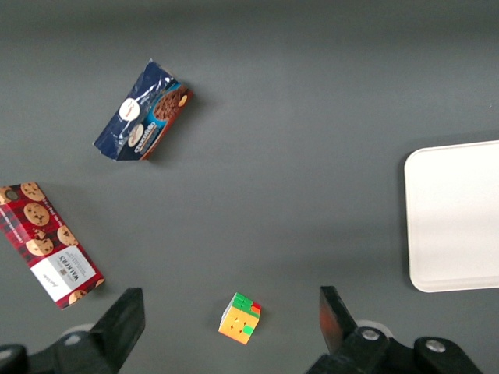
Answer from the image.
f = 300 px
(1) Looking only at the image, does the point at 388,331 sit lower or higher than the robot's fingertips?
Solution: Lower
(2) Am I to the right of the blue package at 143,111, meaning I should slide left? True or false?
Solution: True
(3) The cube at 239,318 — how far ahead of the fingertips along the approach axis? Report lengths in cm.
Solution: 32.4cm
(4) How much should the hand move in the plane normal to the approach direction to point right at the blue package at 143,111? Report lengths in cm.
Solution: 14.5cm left, then 12.2cm up
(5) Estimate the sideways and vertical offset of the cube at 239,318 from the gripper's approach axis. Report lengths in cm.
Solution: 0.7cm left, then 22.3cm down
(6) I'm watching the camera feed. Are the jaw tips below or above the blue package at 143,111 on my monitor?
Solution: Below
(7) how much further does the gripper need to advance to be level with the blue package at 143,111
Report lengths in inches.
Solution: 12.0in
